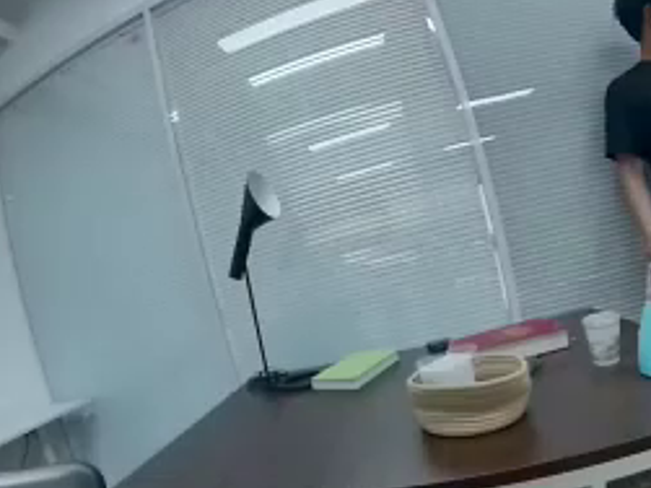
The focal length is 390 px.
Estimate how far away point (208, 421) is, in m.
0.98
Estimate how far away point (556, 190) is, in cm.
119.9
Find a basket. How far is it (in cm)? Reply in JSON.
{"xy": [470, 395], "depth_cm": 56.2}
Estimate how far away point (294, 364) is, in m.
1.44
